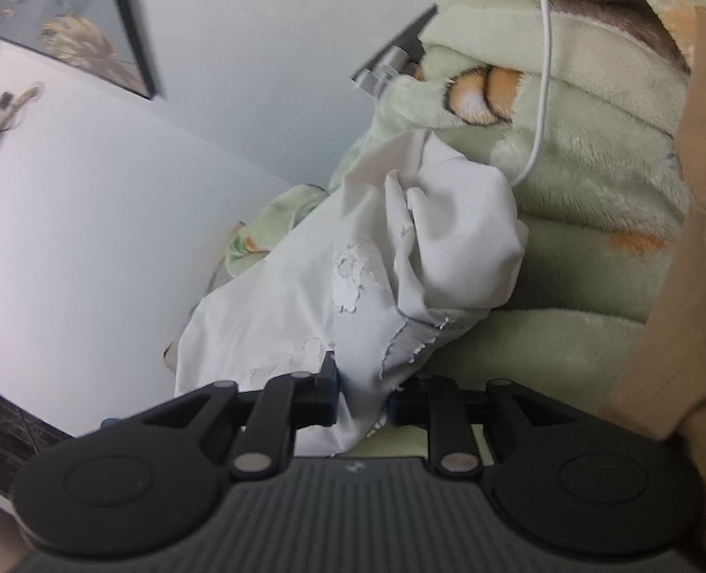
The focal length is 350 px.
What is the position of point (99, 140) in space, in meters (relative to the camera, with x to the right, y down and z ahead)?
(-1.130, -0.638, 1.175)

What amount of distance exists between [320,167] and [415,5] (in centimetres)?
85.5

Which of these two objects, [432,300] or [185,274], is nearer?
[432,300]

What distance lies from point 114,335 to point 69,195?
2.203 feet

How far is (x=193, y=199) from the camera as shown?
138.0cm

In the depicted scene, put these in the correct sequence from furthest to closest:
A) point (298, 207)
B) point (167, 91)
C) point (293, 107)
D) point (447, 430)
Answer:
point (167, 91)
point (293, 107)
point (298, 207)
point (447, 430)

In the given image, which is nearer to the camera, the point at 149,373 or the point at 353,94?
the point at 353,94

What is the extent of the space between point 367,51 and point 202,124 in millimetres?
910

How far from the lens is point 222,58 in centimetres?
66.7

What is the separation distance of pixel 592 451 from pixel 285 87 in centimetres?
85.6

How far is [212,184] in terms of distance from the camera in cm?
139.8

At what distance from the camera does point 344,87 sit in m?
0.635

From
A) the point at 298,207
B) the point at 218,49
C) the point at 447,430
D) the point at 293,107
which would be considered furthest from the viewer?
the point at 293,107

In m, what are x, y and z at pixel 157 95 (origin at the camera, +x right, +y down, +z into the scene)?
(-0.708, -0.683, 1.000)

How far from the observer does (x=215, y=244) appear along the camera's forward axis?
1.441 metres

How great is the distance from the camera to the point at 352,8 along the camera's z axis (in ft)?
1.318

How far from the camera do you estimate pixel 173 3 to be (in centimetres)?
47.3

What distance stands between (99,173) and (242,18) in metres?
1.150

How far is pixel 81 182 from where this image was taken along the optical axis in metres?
1.180

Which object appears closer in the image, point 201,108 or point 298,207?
point 298,207

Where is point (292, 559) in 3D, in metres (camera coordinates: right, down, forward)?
(-0.008, 0.037, 0.037)

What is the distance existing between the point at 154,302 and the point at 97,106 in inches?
37.65

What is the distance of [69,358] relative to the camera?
1260 millimetres
